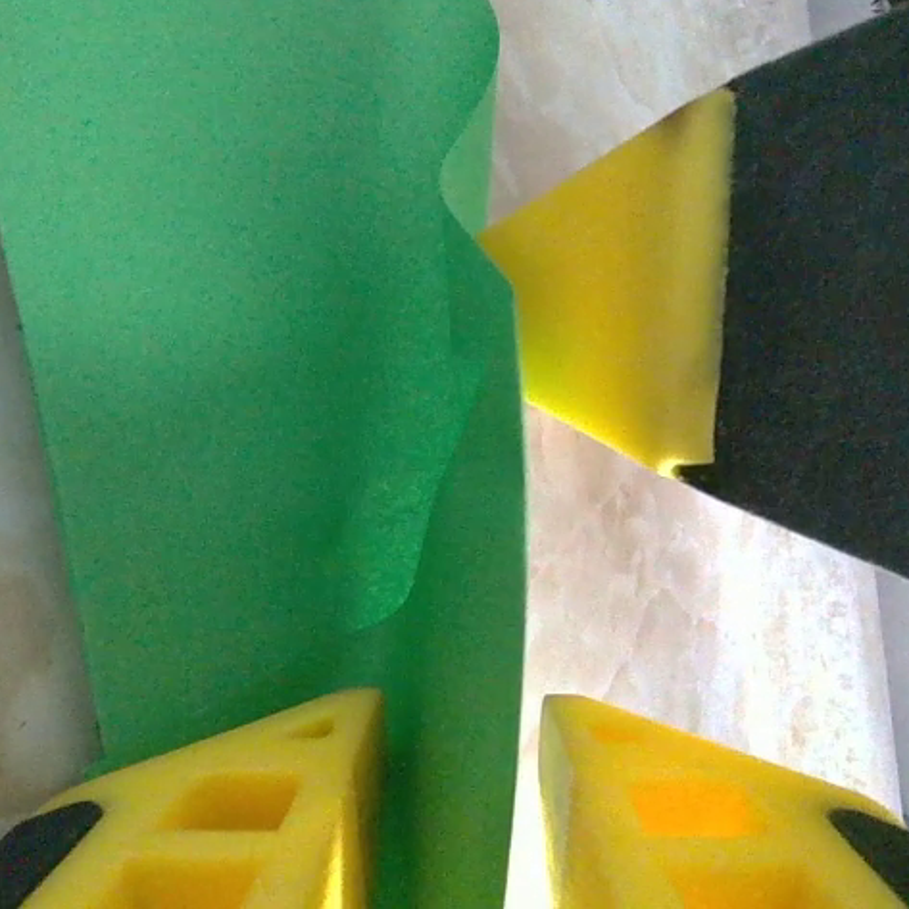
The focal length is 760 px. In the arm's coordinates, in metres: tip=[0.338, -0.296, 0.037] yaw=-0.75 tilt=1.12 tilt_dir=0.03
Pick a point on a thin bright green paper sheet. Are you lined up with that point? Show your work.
Thin bright green paper sheet: at (270, 341)
Spot straight below the gripper: (462, 730)
Offset right in the picture: about -0.019 m
Offset up in the picture: about 0.049 m
Picture right, in the arm's axes = (cos(yaw), sin(yaw)) = (cos(-0.75), sin(-0.75)) = (0.732, -0.682)
Picture up, in the arm's axes = (-sin(yaw), cos(yaw)) = (0.682, 0.732)
Move = offset right * picture right + offset up * picture up = -0.019 * (0.732, -0.682) + 0.049 * (0.682, 0.732) = (0.020, 0.049) m
Target = tip + move = (0.338, -0.296) + (0.020, 0.049) = (0.358, -0.247) m
Distance to move = sqrt(0.020^2 + 0.049^2) = 0.053 m
Lined up (within 0.02 m)? 0.053 >= 0.02, so no
